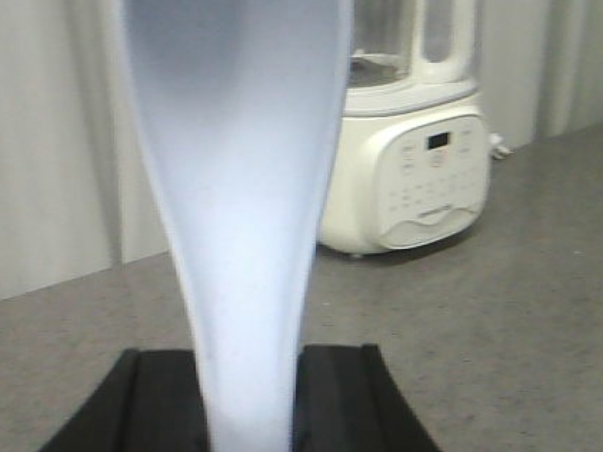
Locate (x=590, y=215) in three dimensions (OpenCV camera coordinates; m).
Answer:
(0.332, -0.012, 0.845)

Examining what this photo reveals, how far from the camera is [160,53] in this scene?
11.3 cm

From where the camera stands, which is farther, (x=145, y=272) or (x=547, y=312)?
(x=145, y=272)

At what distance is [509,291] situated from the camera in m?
0.703

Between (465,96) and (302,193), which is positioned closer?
(302,193)

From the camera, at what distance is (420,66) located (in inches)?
29.63

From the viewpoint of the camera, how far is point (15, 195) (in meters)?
0.718

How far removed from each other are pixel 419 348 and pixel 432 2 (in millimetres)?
358

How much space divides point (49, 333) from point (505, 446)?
0.421m

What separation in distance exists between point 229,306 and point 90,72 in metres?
0.660

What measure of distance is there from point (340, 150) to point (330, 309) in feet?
0.513

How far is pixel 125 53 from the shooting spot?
11.0cm

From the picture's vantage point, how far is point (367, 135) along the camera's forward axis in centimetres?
69.2

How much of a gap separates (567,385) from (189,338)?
0.322 metres

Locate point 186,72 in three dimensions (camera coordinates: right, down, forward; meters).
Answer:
(-0.019, -0.025, 0.115)

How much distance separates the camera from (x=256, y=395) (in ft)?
0.348

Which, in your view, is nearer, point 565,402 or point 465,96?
point 565,402

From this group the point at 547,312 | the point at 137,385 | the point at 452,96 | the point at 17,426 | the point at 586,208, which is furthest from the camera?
the point at 586,208

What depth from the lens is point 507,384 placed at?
0.577m

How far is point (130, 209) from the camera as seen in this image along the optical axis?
77.3 centimetres

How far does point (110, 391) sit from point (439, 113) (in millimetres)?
653

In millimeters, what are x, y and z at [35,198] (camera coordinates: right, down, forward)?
(-280, -29, 724)

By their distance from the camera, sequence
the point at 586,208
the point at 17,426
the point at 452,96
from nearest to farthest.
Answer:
the point at 17,426 < the point at 452,96 < the point at 586,208
